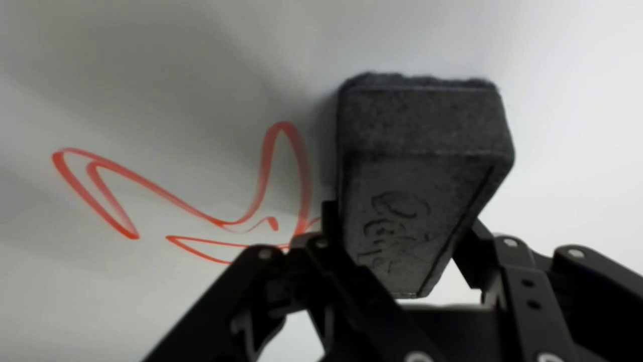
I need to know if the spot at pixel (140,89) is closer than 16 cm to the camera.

yes

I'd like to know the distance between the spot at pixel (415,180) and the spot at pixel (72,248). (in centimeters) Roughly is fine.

about 19 cm

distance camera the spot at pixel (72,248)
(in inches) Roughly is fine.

about 8 in

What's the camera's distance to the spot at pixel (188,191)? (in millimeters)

about 161 mm

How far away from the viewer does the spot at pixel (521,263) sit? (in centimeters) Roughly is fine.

about 11 cm

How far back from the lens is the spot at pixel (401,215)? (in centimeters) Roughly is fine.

about 12 cm

